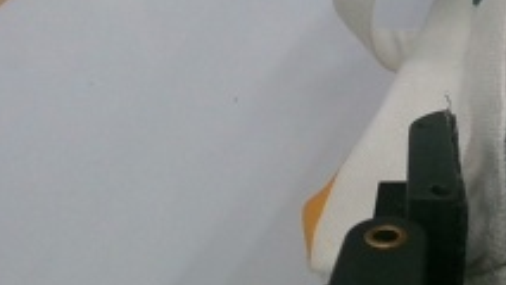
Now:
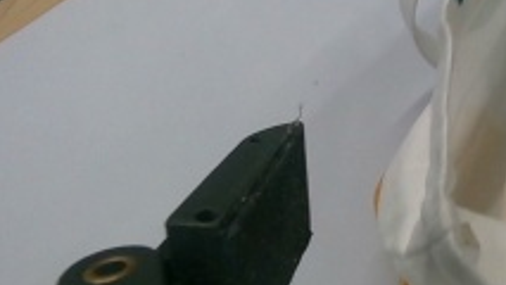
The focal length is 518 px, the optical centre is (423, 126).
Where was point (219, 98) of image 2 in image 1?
[130, 129]
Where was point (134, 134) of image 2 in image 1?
[38, 181]
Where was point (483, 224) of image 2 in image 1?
hidden
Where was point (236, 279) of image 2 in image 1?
on the gripper
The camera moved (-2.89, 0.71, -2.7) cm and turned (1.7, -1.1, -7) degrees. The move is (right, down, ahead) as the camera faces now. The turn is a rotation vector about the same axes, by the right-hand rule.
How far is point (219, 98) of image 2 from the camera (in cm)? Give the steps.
Match in image 1: (130, 129)
Lens distortion: small
Without the rotation = (130, 129) rotated by (-1.7, 1.1, 7) degrees = (144, 109)
Disparity in x = 144 − 219 = -75 px
Pixels from centre = 144 − 423 = -279 px
Depth = (focal length × move right − pixels from centre × move ahead) / disparity = (518 × (-2.89) − (-279) × (-2.7)) / (-75) = (-1497.02 − 753.3) / (-75) = -2250.32 / (-75) = 30.0 cm
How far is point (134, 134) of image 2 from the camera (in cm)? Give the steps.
Match in image 1: (38, 181)
Lens distortion: small
Without the rotation = (38, 181) rotated by (-1.7, 1.1, 7) degrees = (48, 149)
Disparity in x = 48 − 134 = -86 px
Pixels from centre = 48 − 423 = -375 px
Depth = (focal length × move right − pixels from centre × move ahead) / disparity = (518 × (-2.89) − (-375) × (-2.7)) / (-86) = (-1497.02 − 1012.5) / (-86) = -2509.52 / (-86) = 29.2 cm
